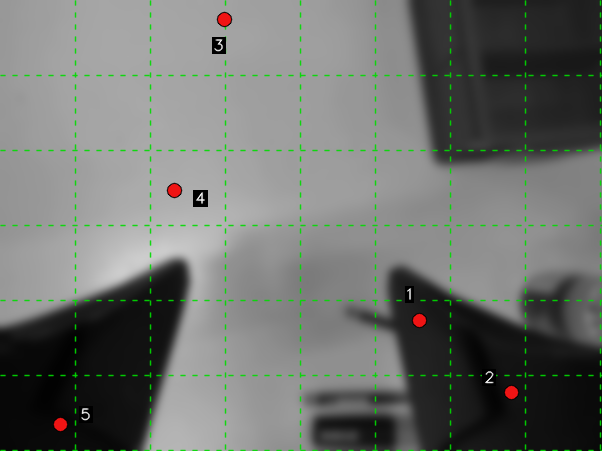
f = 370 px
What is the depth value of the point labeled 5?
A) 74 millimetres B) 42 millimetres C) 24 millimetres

A

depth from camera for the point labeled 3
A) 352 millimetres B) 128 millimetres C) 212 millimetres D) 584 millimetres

A

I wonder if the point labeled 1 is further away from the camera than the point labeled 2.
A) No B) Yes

B

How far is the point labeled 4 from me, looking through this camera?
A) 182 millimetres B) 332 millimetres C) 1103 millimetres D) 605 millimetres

B

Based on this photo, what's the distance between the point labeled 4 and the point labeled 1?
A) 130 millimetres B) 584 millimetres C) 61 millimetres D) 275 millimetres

D

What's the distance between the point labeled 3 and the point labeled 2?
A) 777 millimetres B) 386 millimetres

B

